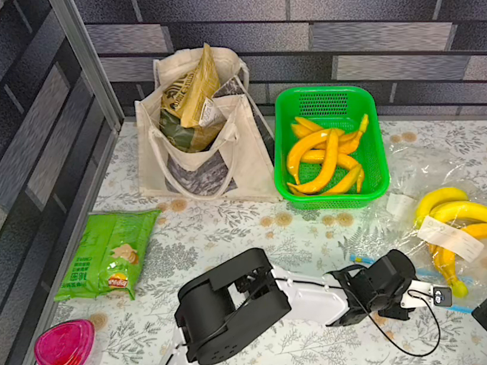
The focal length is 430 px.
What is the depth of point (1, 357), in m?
0.804
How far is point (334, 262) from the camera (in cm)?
95.6
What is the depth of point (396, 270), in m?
0.691
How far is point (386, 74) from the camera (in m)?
1.166
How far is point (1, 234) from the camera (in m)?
0.799
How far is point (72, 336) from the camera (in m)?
0.752
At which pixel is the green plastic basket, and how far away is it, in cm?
(337, 108), 121.5 cm
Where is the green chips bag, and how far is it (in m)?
(110, 250), 0.904 m
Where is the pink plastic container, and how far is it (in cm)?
(61, 349), 73.5 cm
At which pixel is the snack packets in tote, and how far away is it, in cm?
(184, 95), 95.1 cm
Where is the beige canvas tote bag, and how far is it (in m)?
(236, 163), 0.920 m
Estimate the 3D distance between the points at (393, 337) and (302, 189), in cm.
38.4
